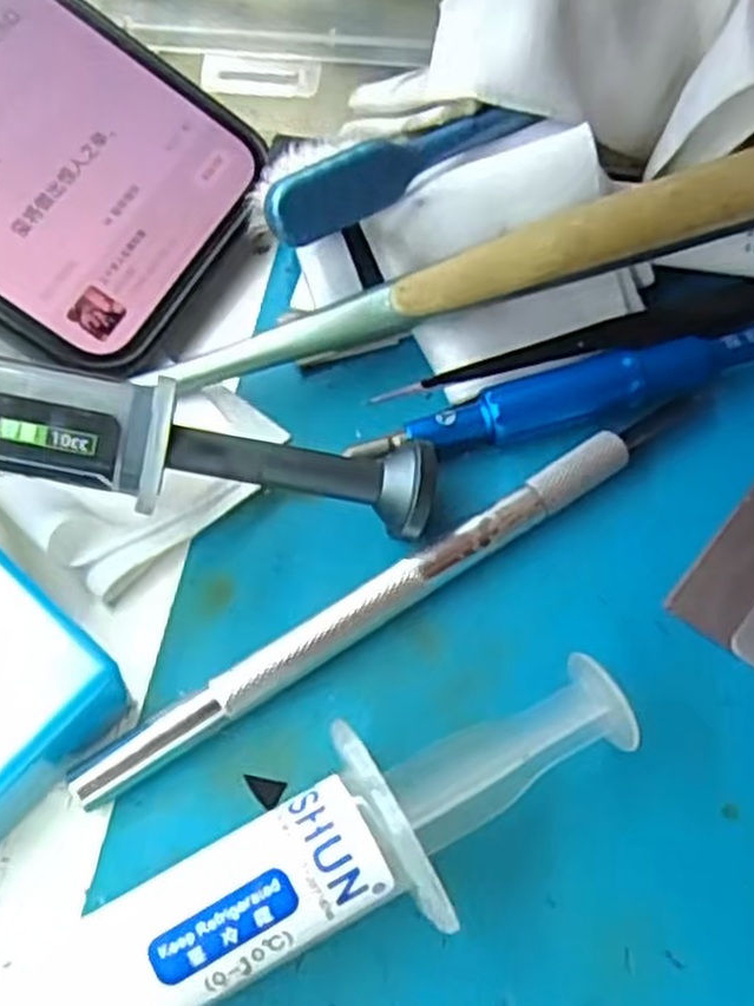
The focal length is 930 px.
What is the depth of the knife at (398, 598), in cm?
16.1
